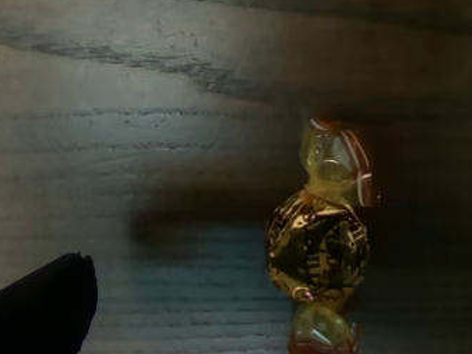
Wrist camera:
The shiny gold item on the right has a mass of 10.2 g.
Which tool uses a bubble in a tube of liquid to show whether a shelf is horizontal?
A spirit level does that.
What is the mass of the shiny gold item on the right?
Its mass is 10.2 g.
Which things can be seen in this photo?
Wrapped candy, wood-grain surface, black gripper tip
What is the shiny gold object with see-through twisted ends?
It is a wrapped candy.
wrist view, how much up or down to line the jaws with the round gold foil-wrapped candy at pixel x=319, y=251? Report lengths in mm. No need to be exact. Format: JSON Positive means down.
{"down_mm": -4}
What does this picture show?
A gold-wrapped candy lies on a dark wood-grain surface, with a black gripper tip at the lower left.
